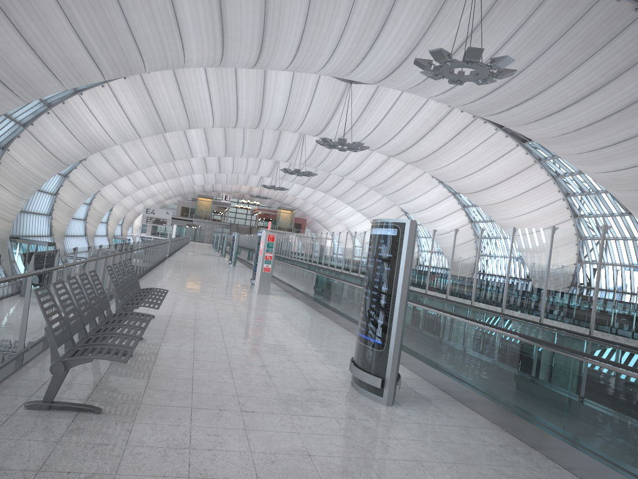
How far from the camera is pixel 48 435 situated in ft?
11.9

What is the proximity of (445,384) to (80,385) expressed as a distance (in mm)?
3974

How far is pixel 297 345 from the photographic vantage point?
827cm

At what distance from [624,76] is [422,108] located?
17.3 m

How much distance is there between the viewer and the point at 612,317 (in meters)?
6.27

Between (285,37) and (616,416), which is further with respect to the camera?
(285,37)

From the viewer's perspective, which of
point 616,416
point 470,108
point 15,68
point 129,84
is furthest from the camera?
point 129,84

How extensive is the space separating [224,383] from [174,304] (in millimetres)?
5896

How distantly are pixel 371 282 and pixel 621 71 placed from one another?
27.4 meters

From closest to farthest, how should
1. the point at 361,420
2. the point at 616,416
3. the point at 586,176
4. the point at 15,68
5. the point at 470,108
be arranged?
the point at 616,416
the point at 361,420
the point at 15,68
the point at 470,108
the point at 586,176

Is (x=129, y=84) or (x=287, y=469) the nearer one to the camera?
(x=287, y=469)

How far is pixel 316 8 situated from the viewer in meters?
25.3

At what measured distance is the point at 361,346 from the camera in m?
6.00

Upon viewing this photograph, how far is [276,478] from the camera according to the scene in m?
3.45

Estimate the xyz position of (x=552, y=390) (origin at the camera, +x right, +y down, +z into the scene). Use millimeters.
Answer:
(2027, 1307, 4799)

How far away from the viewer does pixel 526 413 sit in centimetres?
510

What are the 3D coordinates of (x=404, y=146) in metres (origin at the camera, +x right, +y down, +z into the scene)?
(7.44, -8.15, 48.35)

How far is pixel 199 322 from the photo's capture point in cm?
921

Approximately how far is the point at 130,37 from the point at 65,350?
24.5 m

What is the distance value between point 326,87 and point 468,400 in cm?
3835

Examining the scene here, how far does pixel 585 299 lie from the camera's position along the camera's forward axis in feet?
22.1

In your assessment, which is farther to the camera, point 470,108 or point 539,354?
point 470,108

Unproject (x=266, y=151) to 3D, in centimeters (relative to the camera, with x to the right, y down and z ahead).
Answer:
(-604, -1024, 6416)
